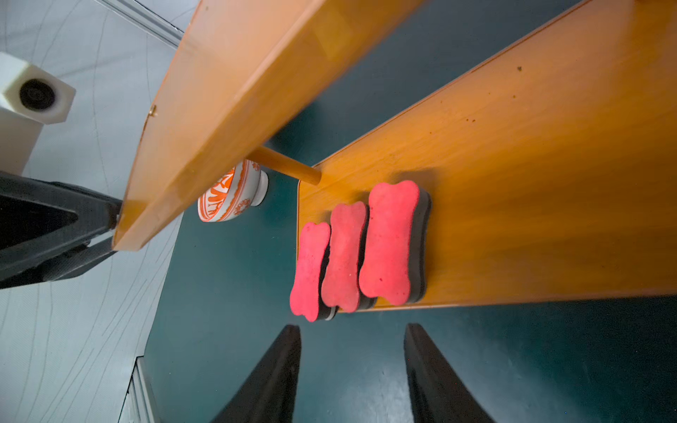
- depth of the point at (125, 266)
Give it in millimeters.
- about 535 millimeters
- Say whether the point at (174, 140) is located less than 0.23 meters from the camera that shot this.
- yes
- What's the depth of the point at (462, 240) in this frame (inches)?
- about 5.5 inches
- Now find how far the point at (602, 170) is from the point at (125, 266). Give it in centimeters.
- about 75.6 centimeters
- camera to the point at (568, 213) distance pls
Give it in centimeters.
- about 11.2 centimeters
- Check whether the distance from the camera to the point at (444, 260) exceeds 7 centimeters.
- yes
